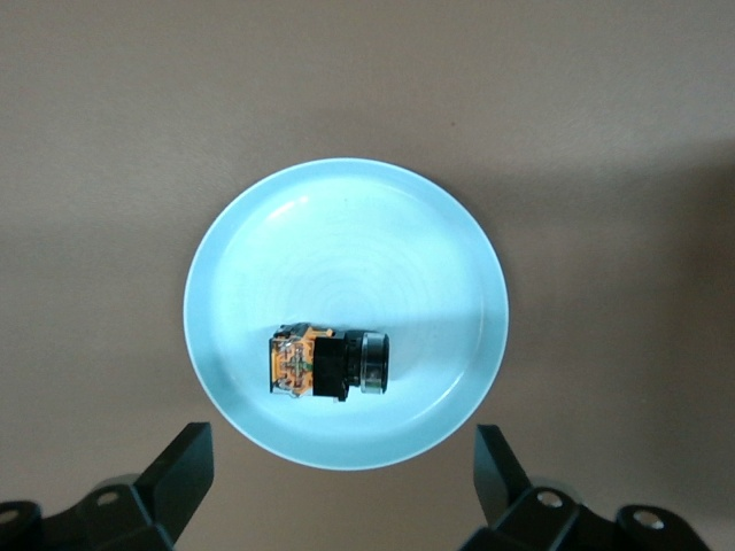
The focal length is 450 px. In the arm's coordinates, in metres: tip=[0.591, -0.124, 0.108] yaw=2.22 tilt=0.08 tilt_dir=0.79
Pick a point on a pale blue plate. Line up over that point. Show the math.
Pale blue plate: pixel (358, 243)
Going straight down, the gripper lands at: (350, 366)
Gap right in the picture: about 0.005 m
Gap up in the picture: about 0.066 m
Picture right, in the arm's axes = (cos(yaw), sin(yaw)) = (cos(2.22), sin(2.22)) = (-0.605, 0.797)
Picture up, in the arm's axes = (-sin(yaw), cos(yaw)) = (-0.797, -0.605)
Move = gap right * picture right + gap up * picture up = 0.005 * (-0.605, 0.797) + 0.066 * (-0.797, -0.605) = (-0.056, -0.036) m
Target = tip + move = (0.591, -0.124) + (-0.056, -0.036) = (0.535, -0.160) m
Distance to move = sqrt((-0.056)^2 + (-0.036)^2) = 0.067 m
Already lined up (within 0.02 m)? 0.067 >= 0.02, so no
